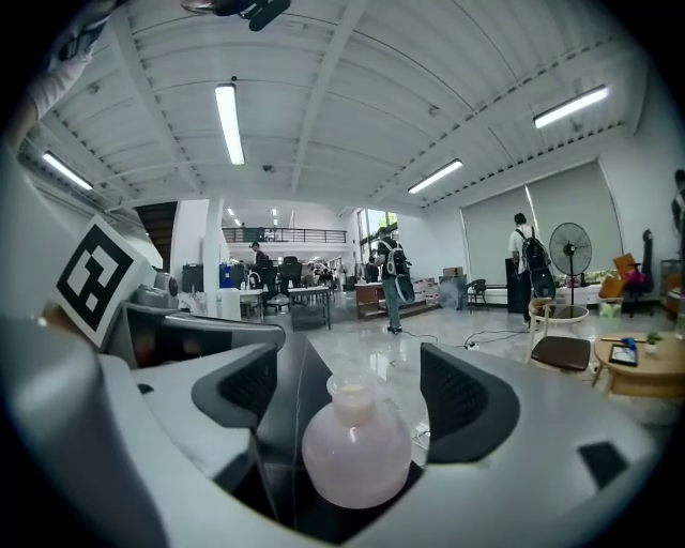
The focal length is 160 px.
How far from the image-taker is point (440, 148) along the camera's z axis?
2334 millimetres

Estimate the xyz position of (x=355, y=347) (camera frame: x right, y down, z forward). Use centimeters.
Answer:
(17.8, 123.8, 239.1)

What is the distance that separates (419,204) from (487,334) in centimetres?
447.7

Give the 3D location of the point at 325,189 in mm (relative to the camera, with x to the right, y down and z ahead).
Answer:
(-495, -2089, 4047)

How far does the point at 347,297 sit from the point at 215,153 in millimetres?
4888

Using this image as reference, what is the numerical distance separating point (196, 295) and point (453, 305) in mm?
6089

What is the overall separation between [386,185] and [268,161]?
2.846 metres

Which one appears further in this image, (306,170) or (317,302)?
(317,302)

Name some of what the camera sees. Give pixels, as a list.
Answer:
- bottle (355,455)

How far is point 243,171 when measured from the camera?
9.221 feet

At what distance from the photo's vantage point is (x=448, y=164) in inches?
94.58

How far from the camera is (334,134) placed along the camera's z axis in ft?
7.229

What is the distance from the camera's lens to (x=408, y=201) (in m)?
4.885

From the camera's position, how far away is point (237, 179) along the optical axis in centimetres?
299.2

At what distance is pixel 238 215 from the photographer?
196.81 inches

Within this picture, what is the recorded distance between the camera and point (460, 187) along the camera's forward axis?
3856 millimetres

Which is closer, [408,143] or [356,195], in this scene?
[408,143]

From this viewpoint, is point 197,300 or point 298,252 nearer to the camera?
point 197,300
